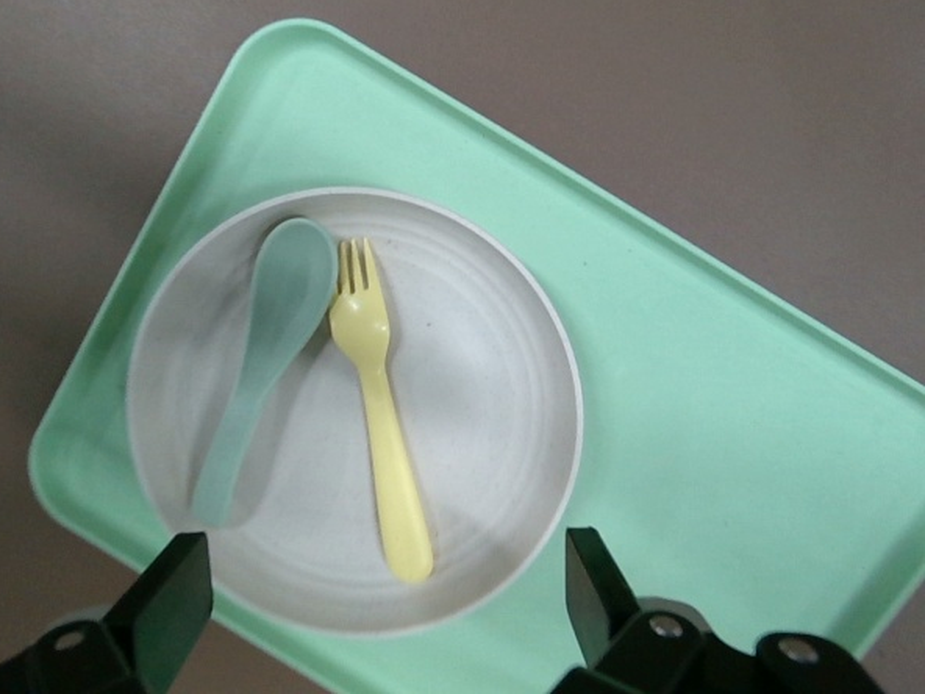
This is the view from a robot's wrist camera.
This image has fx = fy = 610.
- Within 34 mm, is the end effector aimed at the teal spoon at 261,350?
1) No 2) Yes
- 1
- Left or right of the claw is the pale-yellow fork at 377,413?
1) right 2) left
- 2
- What is the distance that the fingertips are from the beige-pink plate at 486,413?
1) 121 mm 2) 60 mm 3) 30 mm 4) 243 mm
- 1
- Give me the side offset to the light-green tray at 707,413, measured from the fingertips.
1) 137 mm to the left 2) 137 mm to the right
- 2
- What distance along the pointing axis separates the jaws from the light-green tray at 707,413?
1) 51 mm 2) 108 mm 3) 490 mm 4) 230 mm
- 2
